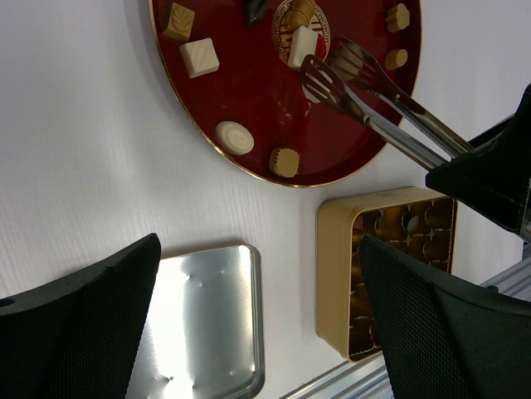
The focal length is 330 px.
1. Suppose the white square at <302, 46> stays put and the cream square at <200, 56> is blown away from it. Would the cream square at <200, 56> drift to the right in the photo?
no
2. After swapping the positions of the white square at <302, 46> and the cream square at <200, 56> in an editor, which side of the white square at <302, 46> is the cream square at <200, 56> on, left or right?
right
